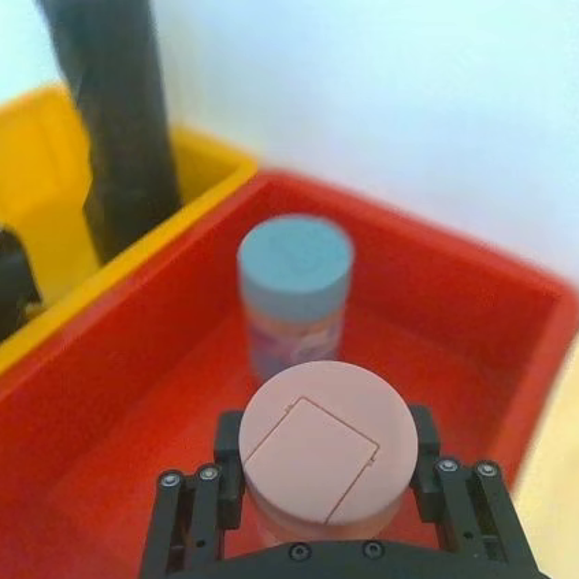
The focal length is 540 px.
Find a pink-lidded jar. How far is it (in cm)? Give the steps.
Position in the image: (329, 459)
Edges: (243, 419), (412, 472)
Span in the image = sqrt((412 - 243)^2 + (472 - 419)^2) = 177 px
Real span: about 5.1 cm
Distance from the camera = focal length * real span / span in the image = 540 * 5.1 / 177 = 15.6 cm
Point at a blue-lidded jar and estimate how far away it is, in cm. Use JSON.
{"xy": [294, 293], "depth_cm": 21.9}
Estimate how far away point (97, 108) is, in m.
0.239
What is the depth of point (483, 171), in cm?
24.6
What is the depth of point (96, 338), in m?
0.227
